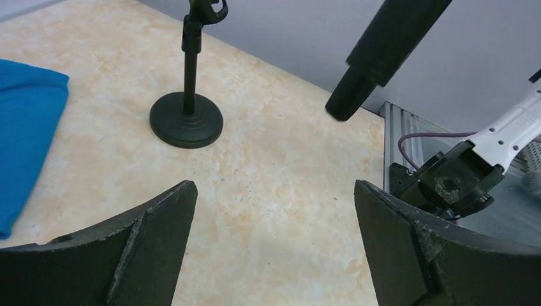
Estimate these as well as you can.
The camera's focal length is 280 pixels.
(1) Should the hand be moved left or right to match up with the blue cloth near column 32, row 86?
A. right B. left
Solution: B.
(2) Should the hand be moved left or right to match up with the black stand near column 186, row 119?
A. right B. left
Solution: B.
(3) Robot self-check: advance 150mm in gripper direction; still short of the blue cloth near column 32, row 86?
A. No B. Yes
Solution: B.
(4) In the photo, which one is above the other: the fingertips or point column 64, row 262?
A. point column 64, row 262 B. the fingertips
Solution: B.
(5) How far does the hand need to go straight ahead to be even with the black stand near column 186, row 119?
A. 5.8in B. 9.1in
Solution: B.
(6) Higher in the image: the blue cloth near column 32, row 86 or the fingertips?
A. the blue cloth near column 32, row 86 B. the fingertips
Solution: A.
